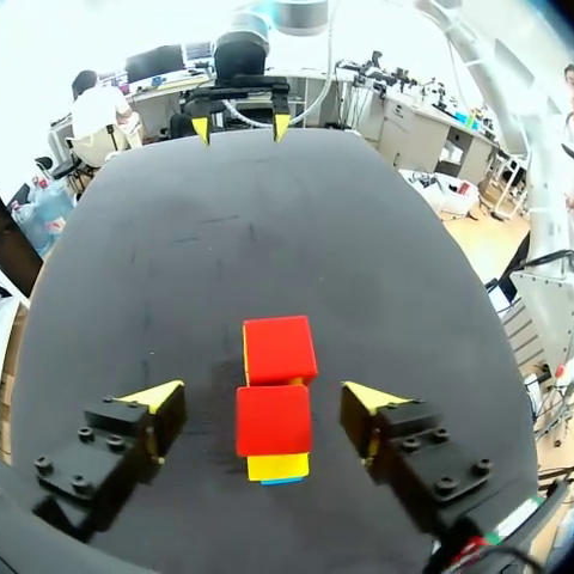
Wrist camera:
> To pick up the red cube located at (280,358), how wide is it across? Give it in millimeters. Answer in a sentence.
It measures about 32 mm.
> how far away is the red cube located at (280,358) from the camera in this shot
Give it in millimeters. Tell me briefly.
110 mm.
